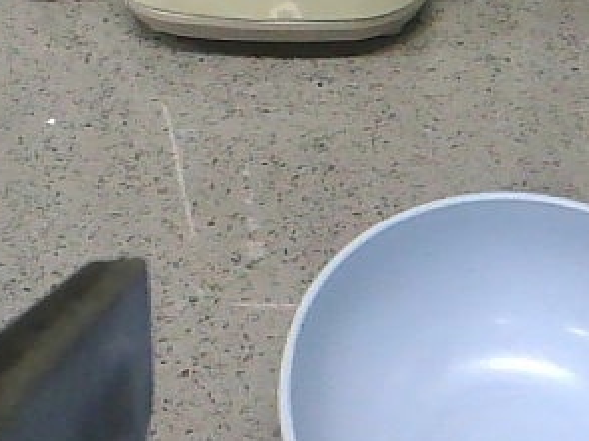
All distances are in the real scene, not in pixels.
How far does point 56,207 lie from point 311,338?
14.9 centimetres

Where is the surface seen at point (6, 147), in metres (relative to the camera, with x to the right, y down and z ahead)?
(-0.118, -0.031, 0.415)

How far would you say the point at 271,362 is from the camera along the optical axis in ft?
1.11

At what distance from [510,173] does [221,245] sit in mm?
119

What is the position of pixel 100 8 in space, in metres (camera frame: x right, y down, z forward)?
(-0.095, -0.104, 0.481)

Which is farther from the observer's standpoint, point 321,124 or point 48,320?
point 321,124

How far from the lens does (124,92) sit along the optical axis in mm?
437

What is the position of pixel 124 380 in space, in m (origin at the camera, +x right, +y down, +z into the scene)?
(-0.017, 0.016, 0.106)

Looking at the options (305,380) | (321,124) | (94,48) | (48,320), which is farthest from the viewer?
(94,48)

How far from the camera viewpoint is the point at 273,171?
0.40 metres

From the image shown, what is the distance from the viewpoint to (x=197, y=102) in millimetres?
429

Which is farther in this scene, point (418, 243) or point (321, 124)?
point (321, 124)

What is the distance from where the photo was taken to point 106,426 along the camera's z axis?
0.334 ft

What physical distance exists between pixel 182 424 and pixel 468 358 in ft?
0.30

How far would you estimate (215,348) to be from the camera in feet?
1.13

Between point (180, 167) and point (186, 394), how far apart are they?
0.10m

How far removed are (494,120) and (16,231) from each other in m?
0.20

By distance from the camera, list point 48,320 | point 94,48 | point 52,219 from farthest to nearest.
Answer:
point 94,48, point 52,219, point 48,320

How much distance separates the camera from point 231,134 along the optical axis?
41.4cm

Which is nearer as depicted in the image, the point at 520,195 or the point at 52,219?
the point at 520,195

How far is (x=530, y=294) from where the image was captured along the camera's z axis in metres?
0.32

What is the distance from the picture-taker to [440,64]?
44.0 cm
